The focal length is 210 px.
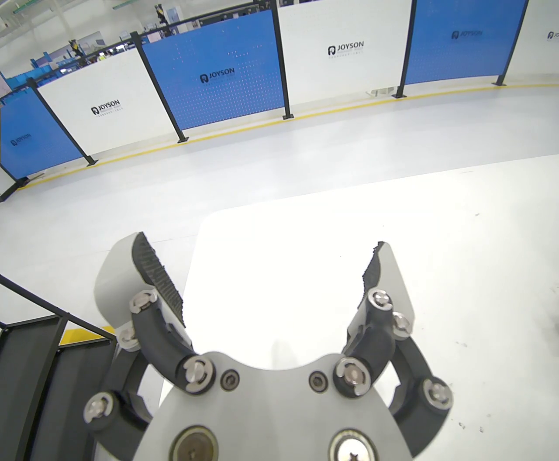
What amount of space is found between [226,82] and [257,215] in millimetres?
2612

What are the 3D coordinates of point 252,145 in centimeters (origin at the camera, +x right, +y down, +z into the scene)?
(-22.4, -104.1, 238.2)

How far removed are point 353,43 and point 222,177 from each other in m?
1.98

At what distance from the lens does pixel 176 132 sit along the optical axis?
9.200 feet

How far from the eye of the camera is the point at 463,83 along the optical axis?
239.9 cm

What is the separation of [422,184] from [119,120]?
339.5 cm

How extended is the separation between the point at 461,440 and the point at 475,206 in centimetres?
39.9

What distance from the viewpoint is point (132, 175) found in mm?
2452

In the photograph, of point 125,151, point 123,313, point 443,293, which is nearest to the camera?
point 123,313

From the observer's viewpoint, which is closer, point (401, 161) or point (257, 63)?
point (401, 161)

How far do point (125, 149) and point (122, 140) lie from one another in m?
0.16

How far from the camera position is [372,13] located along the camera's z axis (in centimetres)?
188.3

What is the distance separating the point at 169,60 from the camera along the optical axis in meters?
2.20

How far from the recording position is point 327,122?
94.37 inches

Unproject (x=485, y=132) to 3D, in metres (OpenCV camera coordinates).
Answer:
(1.965, -0.950, 1.761)

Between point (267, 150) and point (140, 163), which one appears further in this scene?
point (140, 163)

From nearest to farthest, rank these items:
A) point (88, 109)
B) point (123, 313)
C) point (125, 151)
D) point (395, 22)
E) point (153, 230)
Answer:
point (123, 313), point (153, 230), point (395, 22), point (88, 109), point (125, 151)

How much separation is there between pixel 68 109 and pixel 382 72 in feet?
12.39

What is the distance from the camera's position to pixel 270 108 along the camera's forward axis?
2588 mm

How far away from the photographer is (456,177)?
0.46 metres

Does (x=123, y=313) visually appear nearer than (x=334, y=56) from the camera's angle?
Yes

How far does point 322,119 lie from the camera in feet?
8.16

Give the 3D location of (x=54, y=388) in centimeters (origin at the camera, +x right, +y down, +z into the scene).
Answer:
(-82.0, 57.5, 69.1)
